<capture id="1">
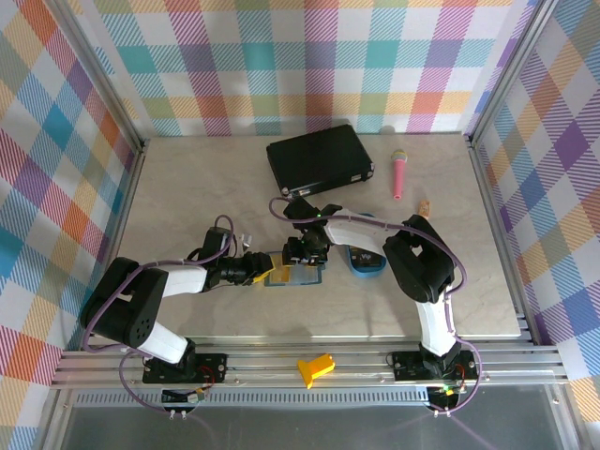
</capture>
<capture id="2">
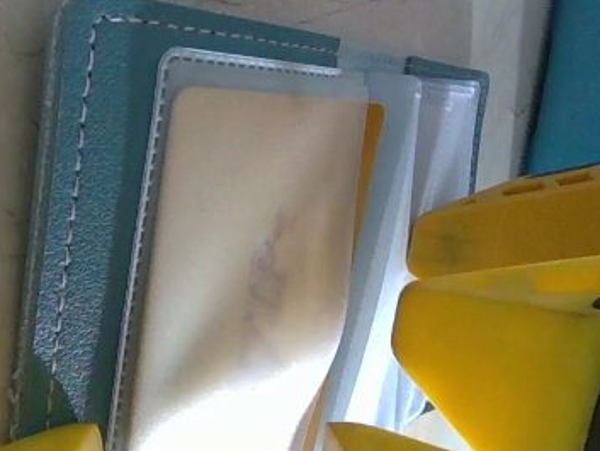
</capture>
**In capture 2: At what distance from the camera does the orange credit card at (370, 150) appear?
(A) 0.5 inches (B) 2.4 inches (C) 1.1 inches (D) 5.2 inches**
(D) 5.2 inches

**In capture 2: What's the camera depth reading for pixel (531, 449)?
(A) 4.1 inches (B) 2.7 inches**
(A) 4.1 inches

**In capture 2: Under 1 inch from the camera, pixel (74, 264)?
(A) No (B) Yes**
(A) No

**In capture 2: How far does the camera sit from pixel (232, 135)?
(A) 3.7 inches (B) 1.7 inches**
(A) 3.7 inches

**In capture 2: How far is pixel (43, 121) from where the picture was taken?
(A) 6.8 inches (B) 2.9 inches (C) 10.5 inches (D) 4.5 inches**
(B) 2.9 inches

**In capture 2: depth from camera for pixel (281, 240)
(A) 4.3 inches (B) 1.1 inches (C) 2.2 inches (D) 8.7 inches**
(A) 4.3 inches

